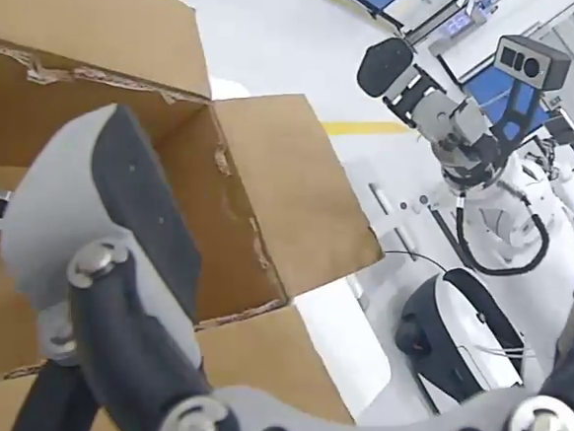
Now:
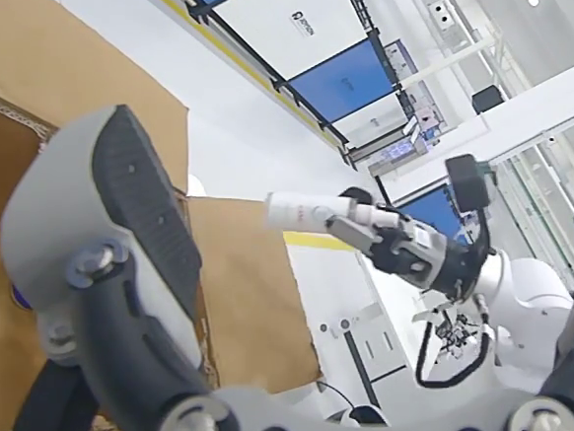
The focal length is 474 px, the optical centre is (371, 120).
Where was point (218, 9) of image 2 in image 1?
out of view
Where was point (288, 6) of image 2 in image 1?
out of view
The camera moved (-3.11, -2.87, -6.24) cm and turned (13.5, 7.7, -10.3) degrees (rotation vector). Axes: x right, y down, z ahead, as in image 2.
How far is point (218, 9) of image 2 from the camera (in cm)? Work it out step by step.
Match in image 1: out of view, so can't triangulate
Depth ≈ 341.6 cm
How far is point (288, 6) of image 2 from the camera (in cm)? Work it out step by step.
Match in image 1: out of view, so can't triangulate
Depth ≈ 371.3 cm
